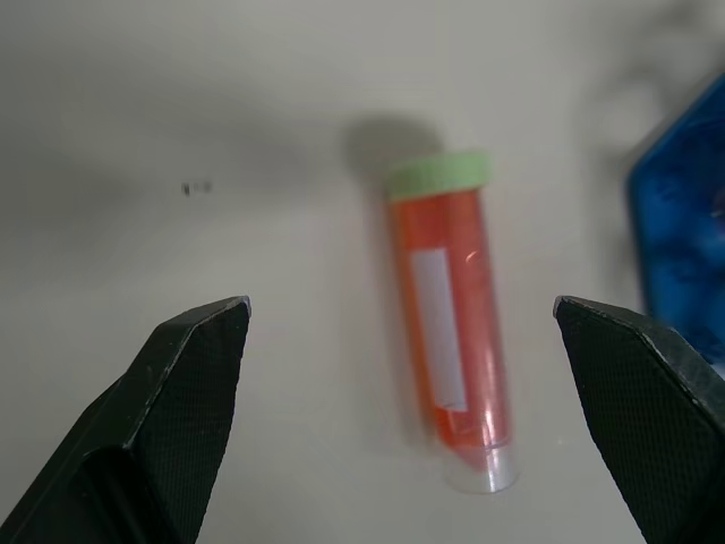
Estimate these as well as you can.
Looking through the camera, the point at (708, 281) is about 0.179 m away.
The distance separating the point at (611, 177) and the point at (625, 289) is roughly 0.049 m.
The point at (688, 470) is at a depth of 0.061 m.
